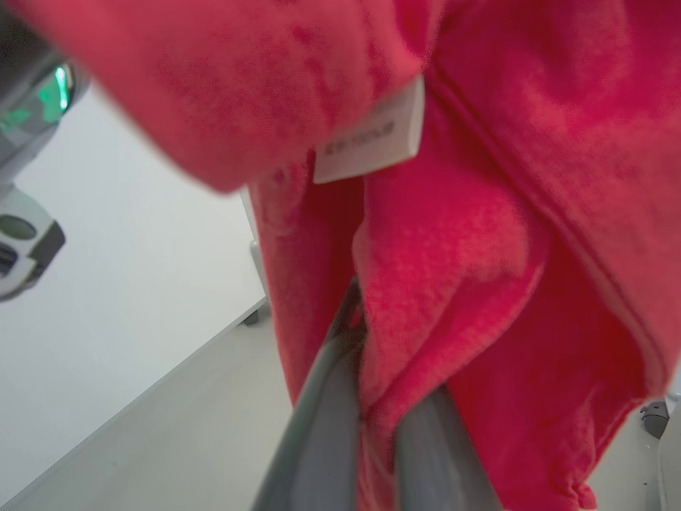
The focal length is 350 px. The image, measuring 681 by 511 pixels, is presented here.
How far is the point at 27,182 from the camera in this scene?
1.793ft

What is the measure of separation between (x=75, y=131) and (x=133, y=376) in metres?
0.467

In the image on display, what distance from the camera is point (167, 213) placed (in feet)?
2.414

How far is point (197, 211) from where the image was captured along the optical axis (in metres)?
0.790

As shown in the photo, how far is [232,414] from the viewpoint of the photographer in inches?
29.44

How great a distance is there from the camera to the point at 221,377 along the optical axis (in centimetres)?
85.0

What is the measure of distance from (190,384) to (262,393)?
7.81 inches

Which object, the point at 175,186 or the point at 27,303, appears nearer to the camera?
the point at 27,303

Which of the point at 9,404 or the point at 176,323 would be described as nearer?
the point at 9,404

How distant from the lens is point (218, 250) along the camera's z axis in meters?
0.849

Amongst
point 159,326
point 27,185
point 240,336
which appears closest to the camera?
point 27,185

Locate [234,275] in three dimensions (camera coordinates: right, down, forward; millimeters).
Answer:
(-269, 50, 903)

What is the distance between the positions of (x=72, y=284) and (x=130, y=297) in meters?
0.101

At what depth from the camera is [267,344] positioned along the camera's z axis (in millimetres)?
925

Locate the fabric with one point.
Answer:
(513,249)

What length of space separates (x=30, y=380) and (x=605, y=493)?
0.913 metres

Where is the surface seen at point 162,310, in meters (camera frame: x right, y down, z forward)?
(-0.375, 0.116, 0.753)

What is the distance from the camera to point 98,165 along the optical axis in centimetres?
62.0
